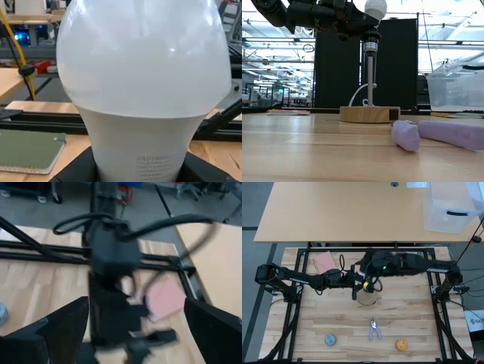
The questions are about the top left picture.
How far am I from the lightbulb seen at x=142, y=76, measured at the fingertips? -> About 0.057 m straight-line.
